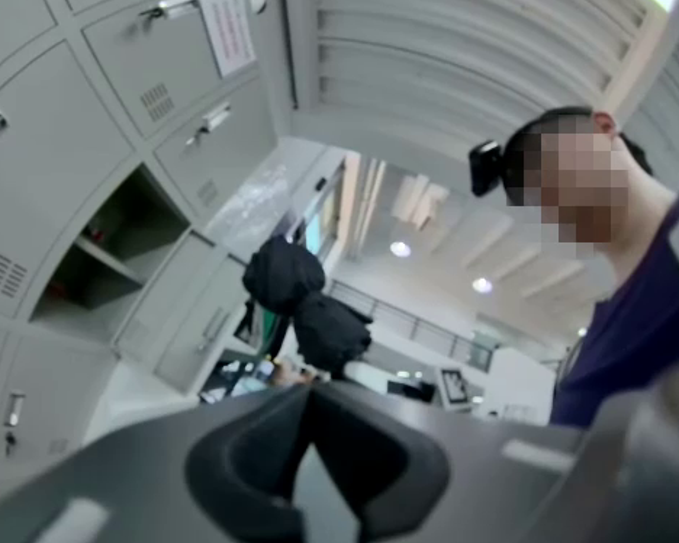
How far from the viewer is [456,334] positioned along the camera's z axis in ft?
16.329

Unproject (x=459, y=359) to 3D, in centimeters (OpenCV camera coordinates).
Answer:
(296.8, 211.7, 492.5)

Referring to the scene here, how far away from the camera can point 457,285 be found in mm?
5227

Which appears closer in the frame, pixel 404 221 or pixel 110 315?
pixel 110 315

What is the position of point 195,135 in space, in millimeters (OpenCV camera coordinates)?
(-353, -349, 427)

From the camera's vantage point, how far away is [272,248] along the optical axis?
11.60 inches

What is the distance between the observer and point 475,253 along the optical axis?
448.6 centimetres

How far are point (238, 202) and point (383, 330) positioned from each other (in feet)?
16.159

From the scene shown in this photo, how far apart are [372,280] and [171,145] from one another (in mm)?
5362

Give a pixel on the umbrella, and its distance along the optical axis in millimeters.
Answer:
[302, 294], 290 millimeters

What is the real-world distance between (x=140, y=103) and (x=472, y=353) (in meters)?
6.418

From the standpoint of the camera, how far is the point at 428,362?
485.6 cm

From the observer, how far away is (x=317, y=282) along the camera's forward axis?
0.306 meters

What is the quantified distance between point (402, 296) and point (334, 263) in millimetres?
1889

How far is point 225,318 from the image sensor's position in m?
0.538

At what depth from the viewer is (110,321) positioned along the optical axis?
0.451m

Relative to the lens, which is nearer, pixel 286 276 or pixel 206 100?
pixel 286 276

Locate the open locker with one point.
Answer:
(110,250)
